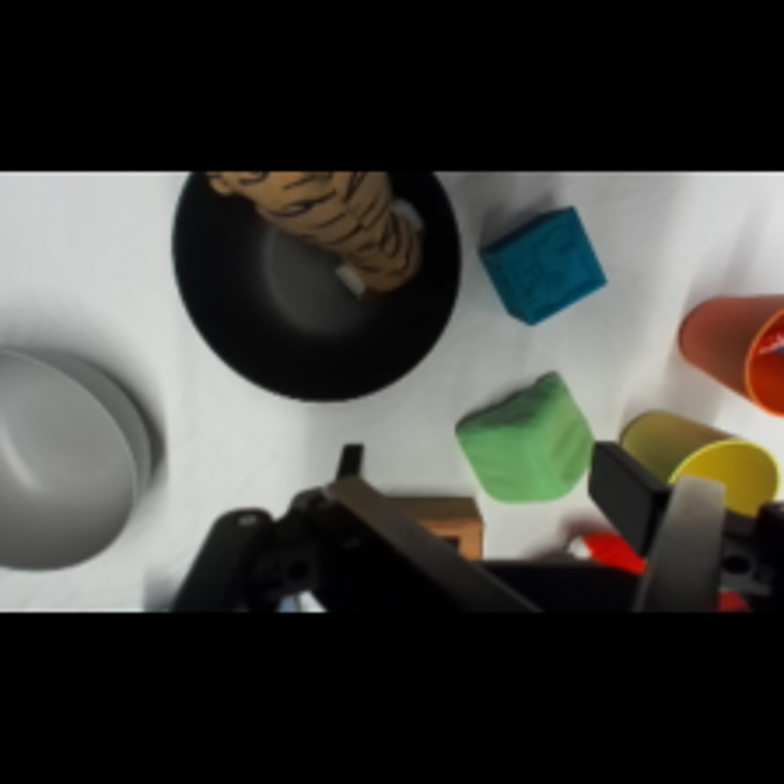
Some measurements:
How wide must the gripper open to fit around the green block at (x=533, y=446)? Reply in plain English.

Measured across, the green block at (x=533, y=446) comes to 97mm.

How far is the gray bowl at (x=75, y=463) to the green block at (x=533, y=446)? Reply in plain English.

The gray bowl at (x=75, y=463) and the green block at (x=533, y=446) are 379mm apart.

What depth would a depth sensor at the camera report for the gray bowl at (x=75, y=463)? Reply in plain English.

The estimated depth of the gray bowl at (x=75, y=463) from the camera is 361mm.

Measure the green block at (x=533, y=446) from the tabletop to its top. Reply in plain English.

As it sits, the green block at (x=533, y=446) is 48mm tall.

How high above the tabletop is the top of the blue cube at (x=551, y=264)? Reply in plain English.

Measured up from the tabletop, the highest point of the blue cube at (x=551, y=264) is at 51mm.

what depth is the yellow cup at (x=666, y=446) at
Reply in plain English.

The distance between the lens and the yellow cup at (x=666, y=446) is 307mm.

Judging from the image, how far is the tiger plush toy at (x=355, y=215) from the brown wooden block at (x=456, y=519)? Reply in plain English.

Taking depth into account, the tiger plush toy at (x=355, y=215) and the brown wooden block at (x=456, y=519) are 244mm apart.

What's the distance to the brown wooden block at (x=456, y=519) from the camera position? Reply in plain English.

The camera depth at the brown wooden block at (x=456, y=519) is 349mm.

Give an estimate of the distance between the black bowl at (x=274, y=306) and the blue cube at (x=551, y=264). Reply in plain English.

As the crow flies, the black bowl at (x=274, y=306) to the blue cube at (x=551, y=264) is 200mm.

